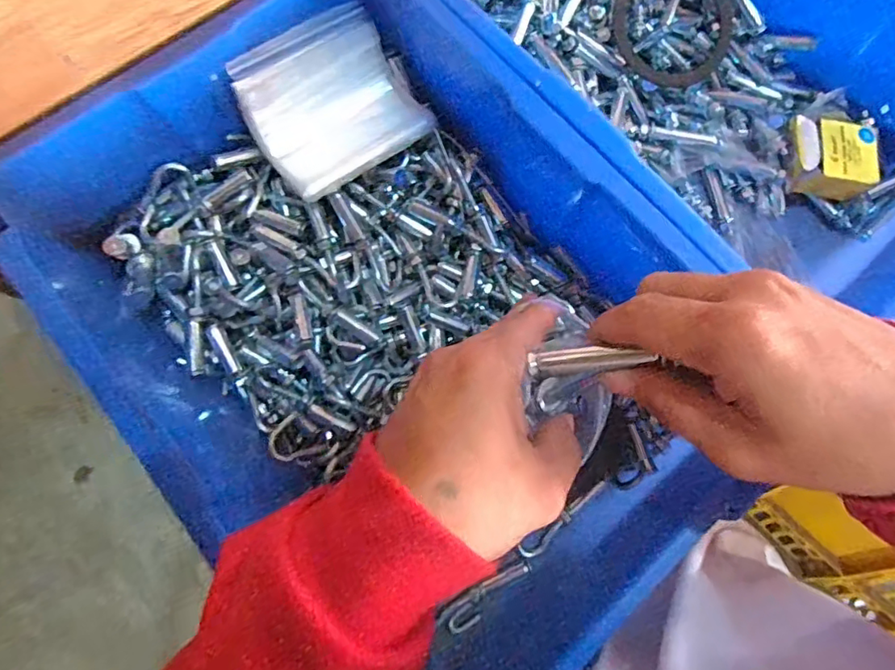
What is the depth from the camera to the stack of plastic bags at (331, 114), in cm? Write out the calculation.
Edge pixels: (255, 142), (393, 61)
Actual size across the view ~ 11.6 cm
Size in pixels = sqrt((393 - 255)**2 + (142 - 61)**2) = 160 px
Focal length ~ 550 px
Depth = focal length * actual size / size in pixels = 550 * 11.6 / 160 = 39.9 cm
